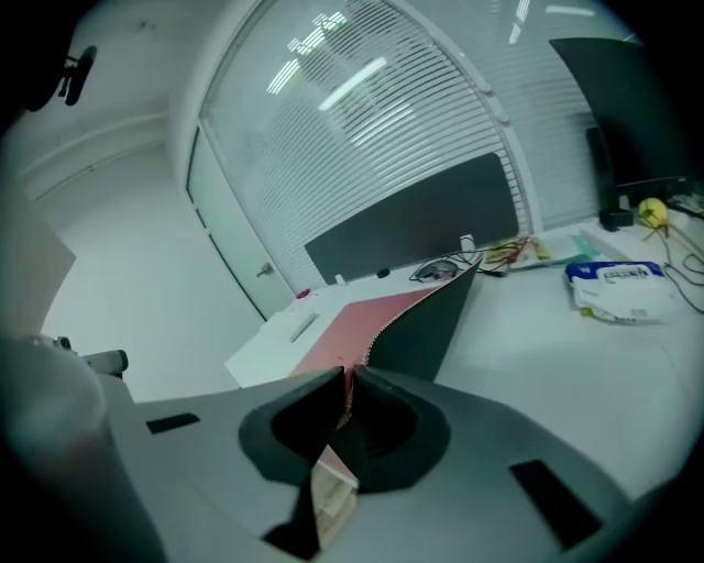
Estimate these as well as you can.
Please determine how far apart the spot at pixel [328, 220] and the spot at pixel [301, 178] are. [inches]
8.4 in
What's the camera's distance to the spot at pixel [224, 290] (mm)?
1532 mm
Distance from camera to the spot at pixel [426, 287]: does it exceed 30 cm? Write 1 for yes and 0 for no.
1
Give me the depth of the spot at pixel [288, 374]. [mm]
363 mm
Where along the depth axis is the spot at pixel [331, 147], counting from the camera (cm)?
49.3 cm
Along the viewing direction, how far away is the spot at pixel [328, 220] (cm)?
66.4 cm
